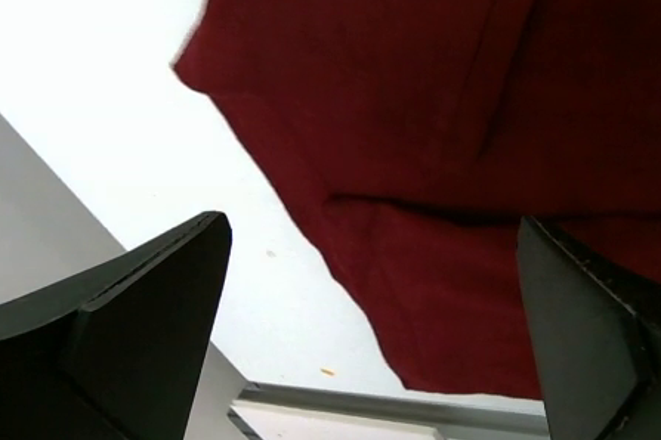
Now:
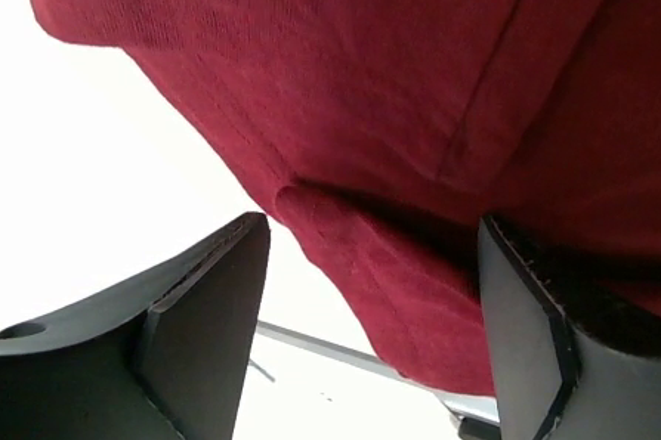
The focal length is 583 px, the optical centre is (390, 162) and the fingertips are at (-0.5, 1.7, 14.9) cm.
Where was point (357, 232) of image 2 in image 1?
[378, 229]
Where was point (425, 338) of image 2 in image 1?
[433, 330]
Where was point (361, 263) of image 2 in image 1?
[378, 262]
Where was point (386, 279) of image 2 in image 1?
[400, 272]
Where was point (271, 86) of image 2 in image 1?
[330, 121]
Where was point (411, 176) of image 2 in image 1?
[426, 176]
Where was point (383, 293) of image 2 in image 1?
[394, 288]
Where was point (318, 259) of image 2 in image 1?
[341, 271]
